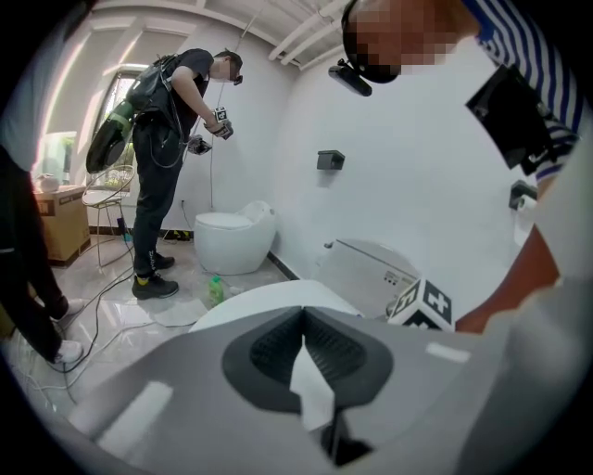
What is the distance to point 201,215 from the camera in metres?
0.95

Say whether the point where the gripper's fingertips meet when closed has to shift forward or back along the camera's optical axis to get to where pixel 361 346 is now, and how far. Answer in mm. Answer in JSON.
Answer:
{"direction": "back", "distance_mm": 57}

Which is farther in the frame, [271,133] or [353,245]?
[271,133]

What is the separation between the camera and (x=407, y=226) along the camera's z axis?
2.073ft

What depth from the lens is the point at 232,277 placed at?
3.494ft

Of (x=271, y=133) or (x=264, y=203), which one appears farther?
(x=271, y=133)

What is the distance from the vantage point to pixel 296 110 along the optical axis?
1328 mm

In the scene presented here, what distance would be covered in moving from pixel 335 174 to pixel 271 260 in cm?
108.9

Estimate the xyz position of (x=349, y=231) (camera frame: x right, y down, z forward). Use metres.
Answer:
(0.331, -0.037, 0.884)

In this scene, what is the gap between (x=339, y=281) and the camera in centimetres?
51.5

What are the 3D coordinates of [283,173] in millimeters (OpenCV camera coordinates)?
(-180, -696, 1450)

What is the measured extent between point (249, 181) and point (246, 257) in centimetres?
105.8

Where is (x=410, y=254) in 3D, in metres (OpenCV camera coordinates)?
(0.585, 0.093, 0.615)

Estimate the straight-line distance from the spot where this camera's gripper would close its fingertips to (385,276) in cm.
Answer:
41.4

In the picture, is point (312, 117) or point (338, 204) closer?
point (338, 204)

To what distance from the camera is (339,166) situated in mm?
915

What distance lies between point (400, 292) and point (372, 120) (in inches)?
41.66

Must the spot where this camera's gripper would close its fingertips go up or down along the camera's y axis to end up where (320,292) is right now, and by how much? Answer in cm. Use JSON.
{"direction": "down", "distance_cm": 13.4}

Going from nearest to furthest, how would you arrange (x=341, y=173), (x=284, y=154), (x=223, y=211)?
(x=341, y=173) < (x=284, y=154) < (x=223, y=211)

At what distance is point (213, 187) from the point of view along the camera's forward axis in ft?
4.71

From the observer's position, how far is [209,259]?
38.02 inches

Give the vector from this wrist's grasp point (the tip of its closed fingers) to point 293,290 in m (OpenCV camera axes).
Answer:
(-0.027, 0.118, 0.315)

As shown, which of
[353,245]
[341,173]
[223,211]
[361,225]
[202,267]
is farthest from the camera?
[223,211]

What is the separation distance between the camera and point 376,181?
749 mm

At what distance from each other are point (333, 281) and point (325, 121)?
1.30 meters

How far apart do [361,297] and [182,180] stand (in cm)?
187.9

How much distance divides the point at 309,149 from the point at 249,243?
0.99 meters
